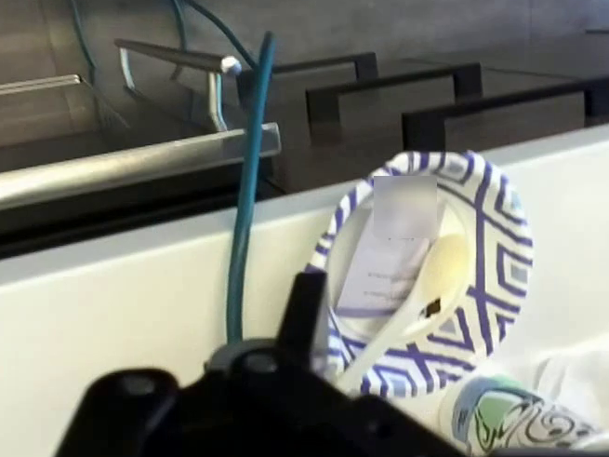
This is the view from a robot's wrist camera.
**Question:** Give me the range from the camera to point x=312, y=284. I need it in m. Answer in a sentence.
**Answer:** Its depth is about 0.149 meters.

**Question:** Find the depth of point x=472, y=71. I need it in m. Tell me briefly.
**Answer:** 0.767 meters, roughly.

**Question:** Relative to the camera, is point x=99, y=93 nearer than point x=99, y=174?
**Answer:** No.

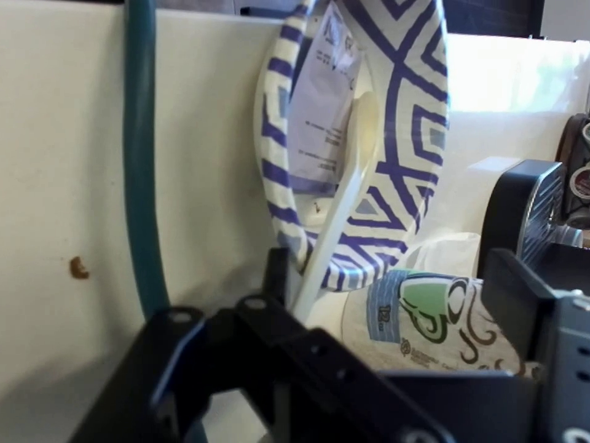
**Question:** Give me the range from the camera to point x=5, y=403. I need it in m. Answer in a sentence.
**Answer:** Its depth is about 0.129 meters.

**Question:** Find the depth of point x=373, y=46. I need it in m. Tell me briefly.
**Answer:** 0.228 meters, roughly.

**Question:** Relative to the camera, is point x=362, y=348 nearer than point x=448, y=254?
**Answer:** Yes.

